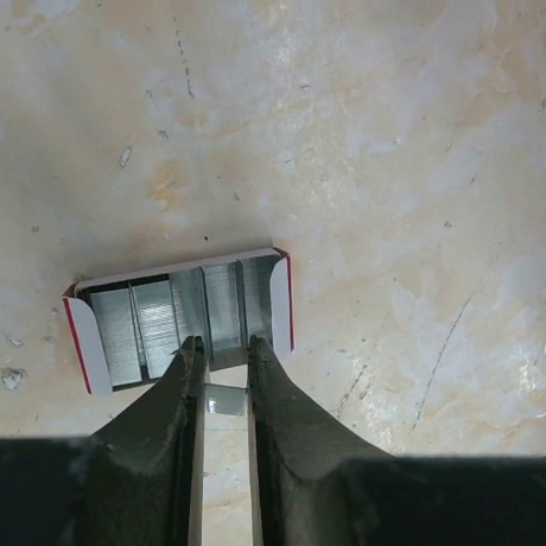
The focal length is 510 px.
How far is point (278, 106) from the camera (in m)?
0.156
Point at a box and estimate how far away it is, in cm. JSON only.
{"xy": [217, 299], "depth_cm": 17.1}
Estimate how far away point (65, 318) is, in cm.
17.0
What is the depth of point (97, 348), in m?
0.167
